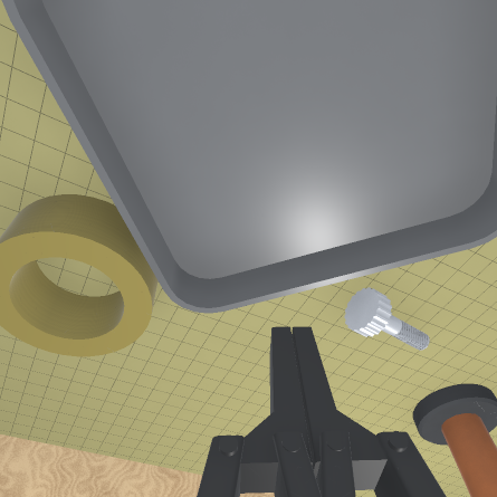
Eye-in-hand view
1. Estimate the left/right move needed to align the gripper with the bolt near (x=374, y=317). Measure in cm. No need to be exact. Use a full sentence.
To line the gripper up with the bolt near (x=374, y=317), it needs to move 9 cm to the right.
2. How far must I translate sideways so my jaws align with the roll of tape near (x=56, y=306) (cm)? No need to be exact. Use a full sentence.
Measured sideways from the fingers, the position of the roll of tape near (x=56, y=306) is 16 cm to the left.
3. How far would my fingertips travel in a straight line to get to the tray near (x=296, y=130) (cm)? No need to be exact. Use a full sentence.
The straight-line distance between the gripper tips and the tray near (x=296, y=130) is 17 cm.
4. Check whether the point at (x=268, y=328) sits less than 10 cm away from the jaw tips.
No.
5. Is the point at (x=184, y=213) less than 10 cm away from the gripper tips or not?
No.
